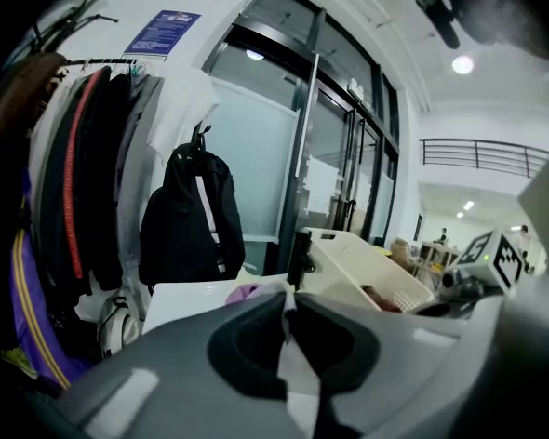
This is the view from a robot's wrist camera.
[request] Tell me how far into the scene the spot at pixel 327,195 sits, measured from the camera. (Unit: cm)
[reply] 151.1 centimeters
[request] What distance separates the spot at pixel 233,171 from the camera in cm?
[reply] 104.5 centimeters
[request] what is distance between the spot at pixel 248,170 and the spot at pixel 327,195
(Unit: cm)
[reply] 90.8 centimeters
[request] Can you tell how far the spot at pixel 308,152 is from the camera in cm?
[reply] 124.8 centimeters
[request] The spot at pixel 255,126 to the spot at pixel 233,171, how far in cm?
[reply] 43.2 centimeters
